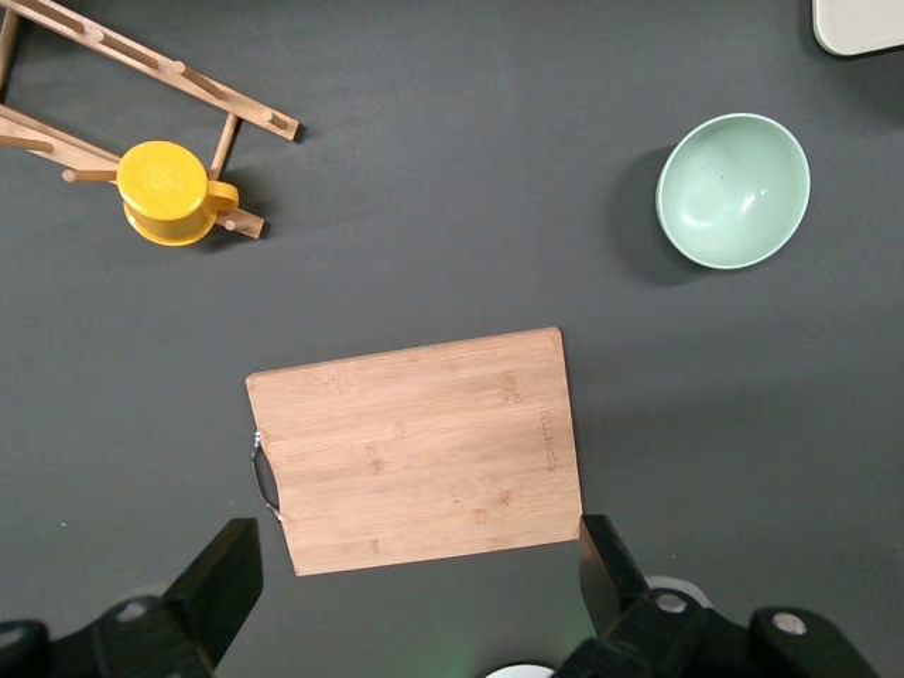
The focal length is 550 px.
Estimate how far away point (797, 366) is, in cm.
57.0
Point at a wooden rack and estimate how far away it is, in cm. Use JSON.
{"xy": [30, 127], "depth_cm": 51.9}
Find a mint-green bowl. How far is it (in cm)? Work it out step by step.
Location: (732, 189)
Endpoints: (683, 140), (785, 242)
Size in pixels = √((785 − 683)² + (242 − 140)²) = 144 px
Physical size ≈ 13.2 cm
Distance from the camera = focal length × physical size ÷ size in pixels = 550 × 13.2 ÷ 144 = 50.4 cm
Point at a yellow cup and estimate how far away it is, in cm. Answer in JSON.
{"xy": [171, 201], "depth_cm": 44.6}
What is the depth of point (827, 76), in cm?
51.4
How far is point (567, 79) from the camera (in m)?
0.518
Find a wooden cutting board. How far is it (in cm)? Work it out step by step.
Location: (425, 452)
Endpoints: (275, 474), (573, 432)
Size in pixels = √((573 − 275)² + (474 − 432)²) = 301 px
Physical size ≈ 32.4 cm
Distance from the camera = focal length × physical size ÷ size in pixels = 550 × 32.4 ÷ 301 = 59.2 cm
